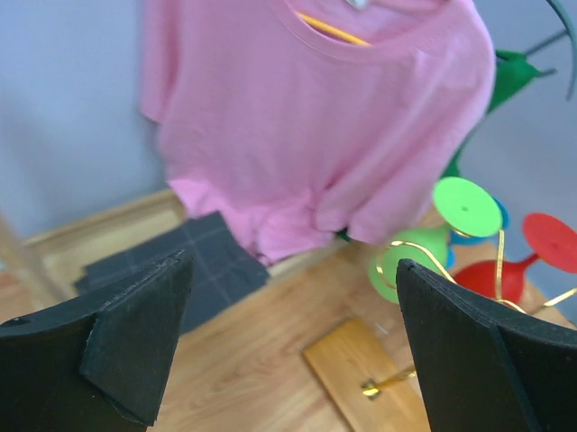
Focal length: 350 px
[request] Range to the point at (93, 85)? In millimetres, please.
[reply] The depth is 444 millimetres.
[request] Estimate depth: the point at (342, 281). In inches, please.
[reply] Roughly 26.3 inches.
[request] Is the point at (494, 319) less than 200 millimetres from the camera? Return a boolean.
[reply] True
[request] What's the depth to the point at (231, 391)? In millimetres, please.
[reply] About 521 millimetres.
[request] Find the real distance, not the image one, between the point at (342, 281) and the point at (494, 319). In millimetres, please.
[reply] Around 595 millimetres, point to point.
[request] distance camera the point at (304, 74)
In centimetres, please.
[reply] The camera is 41.3 centimetres from the point at (304, 74).
